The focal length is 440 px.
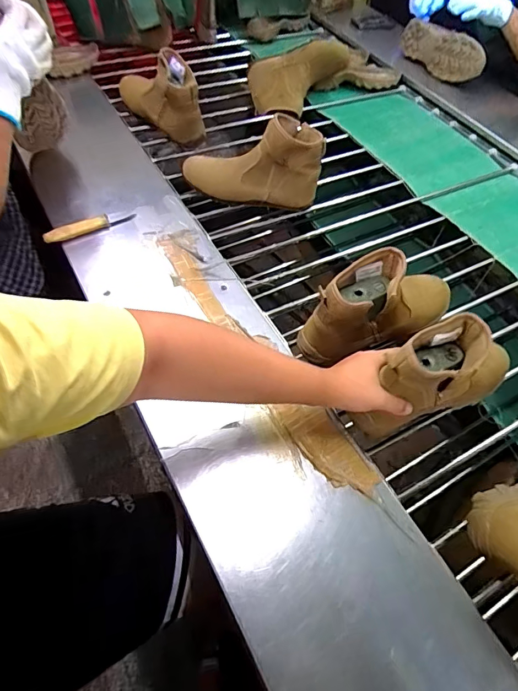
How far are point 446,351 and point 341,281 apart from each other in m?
0.163

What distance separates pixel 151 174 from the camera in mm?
987

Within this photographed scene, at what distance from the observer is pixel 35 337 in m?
0.304

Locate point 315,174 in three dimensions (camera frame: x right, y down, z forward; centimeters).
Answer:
(11.0, -33.3, 84.9)

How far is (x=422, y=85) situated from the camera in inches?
48.22

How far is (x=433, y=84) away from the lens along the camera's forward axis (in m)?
1.237

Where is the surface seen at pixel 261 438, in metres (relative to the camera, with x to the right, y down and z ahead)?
(0.003, 0.130, 0.606)

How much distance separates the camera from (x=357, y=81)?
121.0cm

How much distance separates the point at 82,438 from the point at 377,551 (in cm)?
103.4

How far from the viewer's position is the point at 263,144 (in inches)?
32.07

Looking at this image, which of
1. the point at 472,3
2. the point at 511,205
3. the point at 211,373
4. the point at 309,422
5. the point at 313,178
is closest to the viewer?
the point at 211,373

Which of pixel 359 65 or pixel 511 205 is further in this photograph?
pixel 359 65

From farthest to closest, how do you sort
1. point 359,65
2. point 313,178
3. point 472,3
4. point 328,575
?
1. point 359,65
2. point 472,3
3. point 313,178
4. point 328,575

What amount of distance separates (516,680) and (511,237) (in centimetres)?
77.2

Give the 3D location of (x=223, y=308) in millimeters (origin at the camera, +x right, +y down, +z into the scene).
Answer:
(-58, -61, 714)

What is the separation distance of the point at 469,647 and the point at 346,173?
89.6 centimetres

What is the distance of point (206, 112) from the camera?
1151mm

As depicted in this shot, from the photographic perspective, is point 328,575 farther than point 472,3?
No

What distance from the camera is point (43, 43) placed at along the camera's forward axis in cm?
69.9

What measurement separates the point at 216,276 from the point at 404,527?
0.473 m

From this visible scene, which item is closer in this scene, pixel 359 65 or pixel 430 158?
pixel 430 158

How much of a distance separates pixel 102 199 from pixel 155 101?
31.2 cm

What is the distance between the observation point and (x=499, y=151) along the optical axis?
1.083 m
